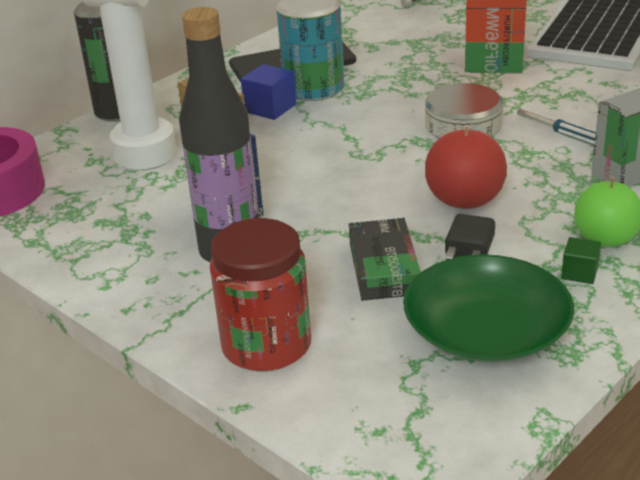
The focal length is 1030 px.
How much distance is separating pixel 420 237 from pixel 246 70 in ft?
1.377

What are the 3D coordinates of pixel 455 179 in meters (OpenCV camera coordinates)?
(0.126, -0.056, 0.958)

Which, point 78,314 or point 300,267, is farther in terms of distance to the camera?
point 78,314

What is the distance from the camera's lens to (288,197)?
103.7 cm

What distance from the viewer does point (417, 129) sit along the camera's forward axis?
3.743 feet

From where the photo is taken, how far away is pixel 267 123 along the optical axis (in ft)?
3.850

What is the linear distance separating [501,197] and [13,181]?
0.486m

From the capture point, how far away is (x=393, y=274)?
87.7 centimetres

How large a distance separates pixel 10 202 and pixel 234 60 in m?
0.387

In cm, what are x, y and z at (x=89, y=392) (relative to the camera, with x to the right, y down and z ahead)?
(-33.3, 22.0, 148.3)

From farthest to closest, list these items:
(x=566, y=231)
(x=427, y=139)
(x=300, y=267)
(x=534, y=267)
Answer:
(x=427, y=139), (x=566, y=231), (x=534, y=267), (x=300, y=267)

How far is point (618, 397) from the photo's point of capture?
80.3 centimetres

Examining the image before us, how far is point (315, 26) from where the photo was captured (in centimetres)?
115.9

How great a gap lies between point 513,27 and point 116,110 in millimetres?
475

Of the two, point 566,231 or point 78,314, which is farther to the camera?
point 566,231

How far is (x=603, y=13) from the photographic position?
52.79 inches

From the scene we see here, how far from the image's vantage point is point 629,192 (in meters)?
0.911
